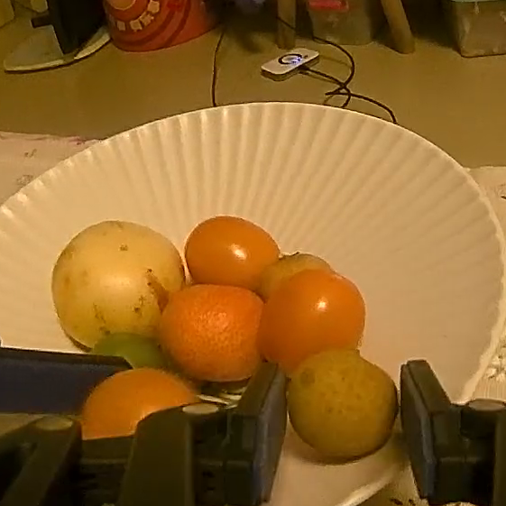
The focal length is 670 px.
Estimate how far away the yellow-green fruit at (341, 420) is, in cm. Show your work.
Actual size ~ 2.7 cm
Edges: (341, 348), (341, 463)
Size in pixels = 463 - 348 = 115 px
Distance = focal length * actual size / size in pixels = 670 * 2.7 / 115 = 15.7 cm
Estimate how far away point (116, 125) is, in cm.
107.2
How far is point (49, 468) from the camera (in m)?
0.076
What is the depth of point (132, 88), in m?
1.168
